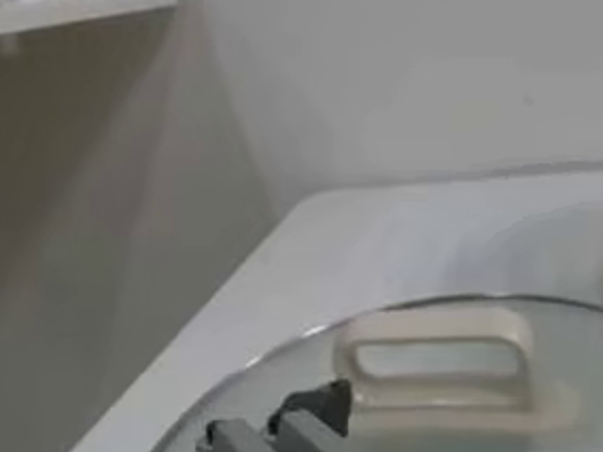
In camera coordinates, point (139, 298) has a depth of 35 inches.
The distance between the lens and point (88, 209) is 34 inches.
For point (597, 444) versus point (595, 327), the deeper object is point (595, 327).
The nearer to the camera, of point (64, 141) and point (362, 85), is point (362, 85).
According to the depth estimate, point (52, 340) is 37 inches from the camera.
